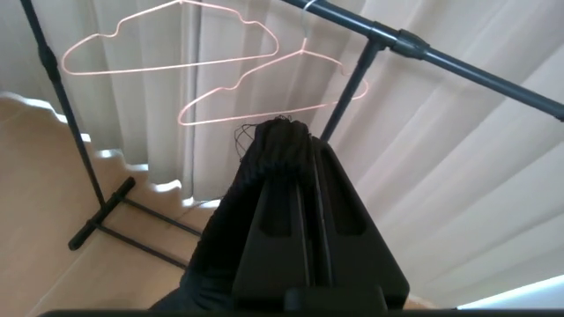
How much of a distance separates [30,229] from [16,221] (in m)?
0.073

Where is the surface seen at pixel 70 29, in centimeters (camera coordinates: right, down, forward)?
(-74.3, -46.1, 100.2)

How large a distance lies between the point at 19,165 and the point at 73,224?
446 mm

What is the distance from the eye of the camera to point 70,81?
114.1 cm

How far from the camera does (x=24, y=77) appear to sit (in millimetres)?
1360

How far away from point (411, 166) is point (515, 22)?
445 mm

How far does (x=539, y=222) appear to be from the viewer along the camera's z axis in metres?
0.862

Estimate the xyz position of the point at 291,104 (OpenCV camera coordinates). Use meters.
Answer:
(0.035, -0.174, 0.907)

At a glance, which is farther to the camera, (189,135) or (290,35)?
(189,135)

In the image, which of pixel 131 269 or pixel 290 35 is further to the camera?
pixel 131 269

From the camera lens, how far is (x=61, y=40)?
1.029m

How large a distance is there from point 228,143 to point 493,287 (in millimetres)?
1243

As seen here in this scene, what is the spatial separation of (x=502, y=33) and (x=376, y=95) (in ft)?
0.945

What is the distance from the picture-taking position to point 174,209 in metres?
1.431

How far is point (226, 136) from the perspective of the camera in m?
1.121

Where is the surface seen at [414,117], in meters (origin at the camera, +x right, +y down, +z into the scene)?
(0.359, -0.112, 0.762)

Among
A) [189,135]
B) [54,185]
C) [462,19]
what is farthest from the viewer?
[54,185]

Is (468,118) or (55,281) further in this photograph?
(55,281)

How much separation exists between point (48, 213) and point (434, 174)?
157.2 centimetres

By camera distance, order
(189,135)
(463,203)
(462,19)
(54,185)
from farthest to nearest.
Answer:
(54,185) > (189,135) > (463,203) > (462,19)

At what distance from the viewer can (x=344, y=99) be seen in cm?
51.9

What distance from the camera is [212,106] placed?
99.1 cm

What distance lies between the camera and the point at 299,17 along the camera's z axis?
2.318 ft
